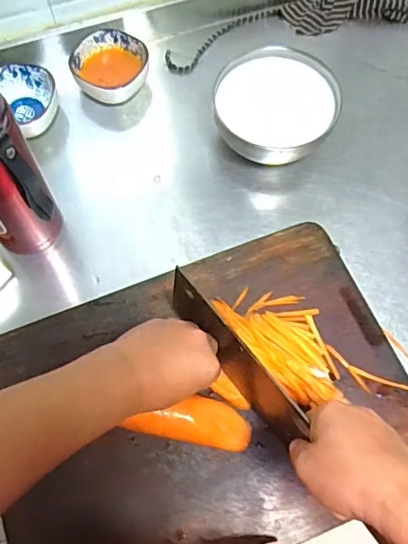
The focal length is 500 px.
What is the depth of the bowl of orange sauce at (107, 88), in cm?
64.9
